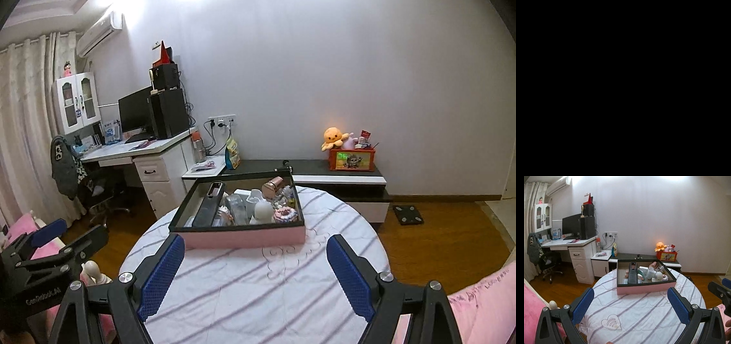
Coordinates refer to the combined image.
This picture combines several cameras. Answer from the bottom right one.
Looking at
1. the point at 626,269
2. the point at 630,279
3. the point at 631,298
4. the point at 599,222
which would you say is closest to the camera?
the point at 631,298

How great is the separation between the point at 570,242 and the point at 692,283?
1.522 m

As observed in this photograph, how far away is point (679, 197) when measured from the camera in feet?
3.567

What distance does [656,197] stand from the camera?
3.847 ft

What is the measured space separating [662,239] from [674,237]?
24.2 centimetres

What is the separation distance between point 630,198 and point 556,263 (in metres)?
1.858

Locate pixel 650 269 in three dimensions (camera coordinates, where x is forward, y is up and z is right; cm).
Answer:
(46.9, -5.2, 12.1)

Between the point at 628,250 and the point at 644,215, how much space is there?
0.688 metres

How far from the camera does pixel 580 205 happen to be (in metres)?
1.337

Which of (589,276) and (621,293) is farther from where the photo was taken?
(589,276)

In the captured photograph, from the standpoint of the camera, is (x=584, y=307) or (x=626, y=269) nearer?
(x=584, y=307)

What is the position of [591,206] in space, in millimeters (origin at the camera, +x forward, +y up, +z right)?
(1186, 883, -595)

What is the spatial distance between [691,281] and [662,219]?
1.351 meters

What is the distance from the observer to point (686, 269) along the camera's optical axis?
1.629 metres

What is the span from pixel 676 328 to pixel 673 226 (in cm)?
155.1

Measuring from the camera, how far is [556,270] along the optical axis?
5.133 feet

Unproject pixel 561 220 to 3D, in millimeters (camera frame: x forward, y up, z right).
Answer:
(1479, 944, -1542)

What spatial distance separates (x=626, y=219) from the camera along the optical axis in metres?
1.397

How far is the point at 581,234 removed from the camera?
1.223m

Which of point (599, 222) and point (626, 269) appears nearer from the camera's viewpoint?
point (626, 269)

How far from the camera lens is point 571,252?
1.144 metres

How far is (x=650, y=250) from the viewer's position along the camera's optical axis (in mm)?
1572

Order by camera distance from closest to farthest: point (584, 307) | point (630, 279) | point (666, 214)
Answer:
point (584, 307) < point (630, 279) < point (666, 214)
